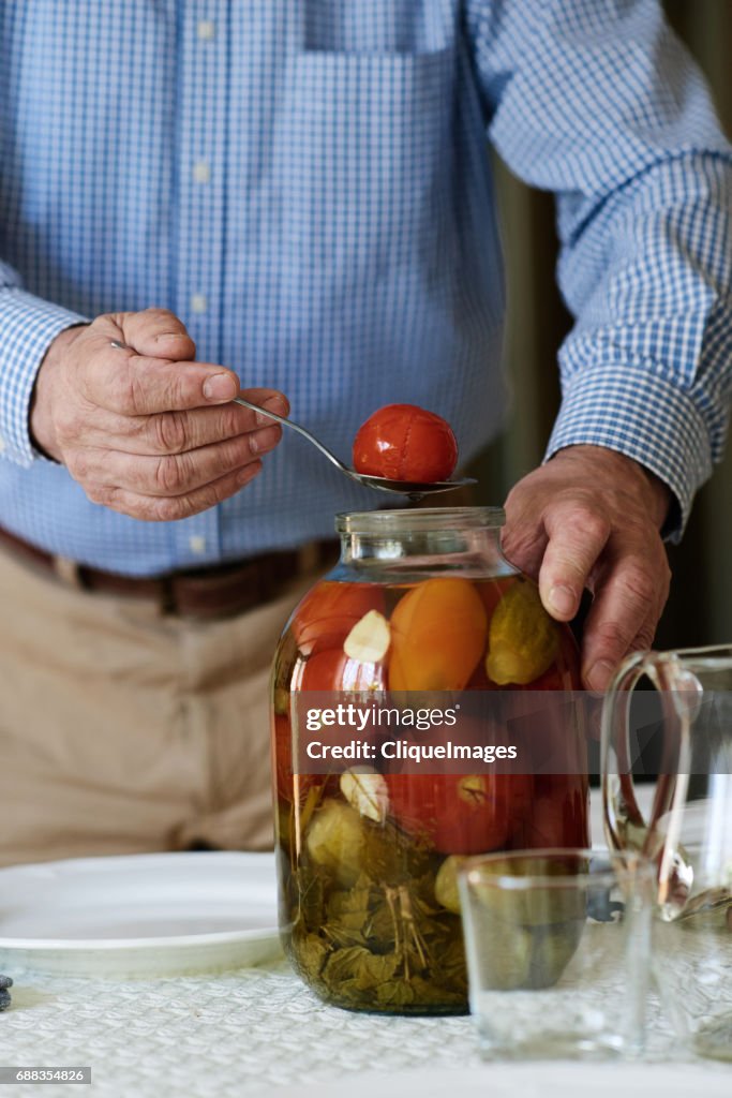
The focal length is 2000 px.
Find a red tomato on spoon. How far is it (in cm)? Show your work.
Pixel: (405, 445)
Opposite edges: (354, 441), (457, 450)
Apparent size = sqrt((457 - 354)^2 + (450 - 441)^2) = 103 px
Real size ≈ 5.4 cm
Depth = focal length * real size / apparent size = 2000 * 5.4 / 103 = 104.9 cm
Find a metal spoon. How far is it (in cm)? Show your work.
Pixel: (347, 471)
Opposite edges: (113, 346), (449, 491)
Apparent size = sqrt((449 - 113)^2 + (491 - 346)^2) = 366 px
Real size ≈ 19.4 cm
Depth = focal length * real size / apparent size = 2000 * 19.4 / 366 = 106.0 cm
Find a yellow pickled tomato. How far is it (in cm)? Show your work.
Pixel: (437, 636)
Opposite edges: (414, 688), (461, 580)
Apparent size = sqrt((461 - 414)^2 + (688 - 580)^2) = 118 px
Real size ≈ 5.3 cm
Depth = focal length * real size / apparent size = 2000 * 5.3 / 118 = 89.8 cm
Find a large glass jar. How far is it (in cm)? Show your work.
Pixel: (413, 819)
Opposite edges: (373, 1008), (448, 512)
Apparent size = sqrt((448 - 373)^2 + (1008 - 512)^2) = 502 px
Real size ≈ 22.7 cm
Depth = focal length * real size / apparent size = 2000 * 22.7 / 502 = 90.4 cm
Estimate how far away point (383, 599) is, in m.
0.909
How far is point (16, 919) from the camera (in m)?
1.072
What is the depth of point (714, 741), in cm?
83.0
